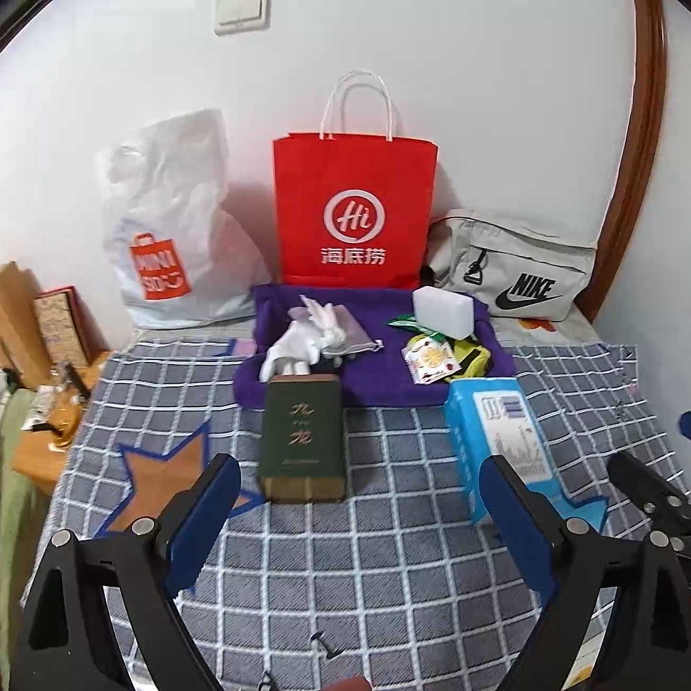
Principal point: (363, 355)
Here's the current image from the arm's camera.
Suppose the camera sits at the origin with axes x right, y down, z forward. Where, in centimetres, is the pouch? -1.3, -4.6, 44.2
Suppose the camera sits at the origin with axes x right, y down, z forward. Where, in centimetres, is the white sponge? 10.5, -7.4, 40.1
Taking the camera as the origin, where is the white glove? Express it as x, y, z in centimetres along x right, y down, z forward. -8.4, -2.3, 39.6
